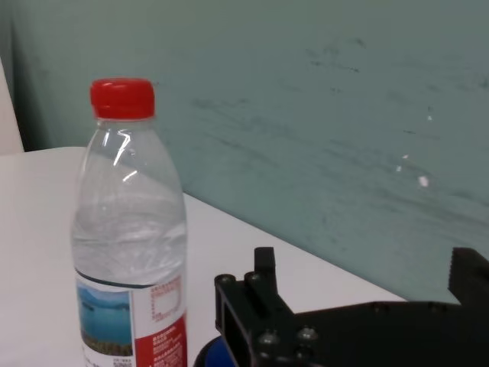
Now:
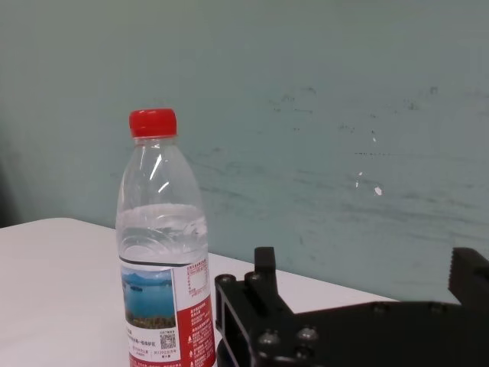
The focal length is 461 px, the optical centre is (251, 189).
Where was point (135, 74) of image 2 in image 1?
out of view
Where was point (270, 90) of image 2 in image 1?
[311, 37]
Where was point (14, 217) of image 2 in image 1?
[41, 135]
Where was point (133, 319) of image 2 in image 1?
[85, 338]
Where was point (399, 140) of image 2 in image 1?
[461, 124]
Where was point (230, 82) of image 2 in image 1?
[265, 21]
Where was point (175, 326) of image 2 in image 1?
[132, 355]
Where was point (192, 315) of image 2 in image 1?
[155, 343]
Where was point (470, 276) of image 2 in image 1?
on the gripper
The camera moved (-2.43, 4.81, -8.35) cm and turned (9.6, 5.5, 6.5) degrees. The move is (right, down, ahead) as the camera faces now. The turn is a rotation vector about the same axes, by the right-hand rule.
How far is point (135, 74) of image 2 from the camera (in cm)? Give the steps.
In image 1: out of view, so can't triangulate
Depth ≈ 76.0 cm
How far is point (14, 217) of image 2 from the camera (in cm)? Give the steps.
In image 1: (41, 135)
Lens distortion: small
Without the rotation = (41, 135) rotated by (-9.6, -5.5, -6.5) degrees = (-15, 240)
Disparity in x = -15 - 14 = -29 px
Pixels from centre = -15 - 251 = -266 px
Depth = (focal length * move right - pixels from centre * move ahead) / disparity = (461 * (-2.43) - (-266) * (-8.35)) / (-29) = (-1120.23 - 2221.1) / (-29) = -3341.33 / (-29) = 115.2 cm
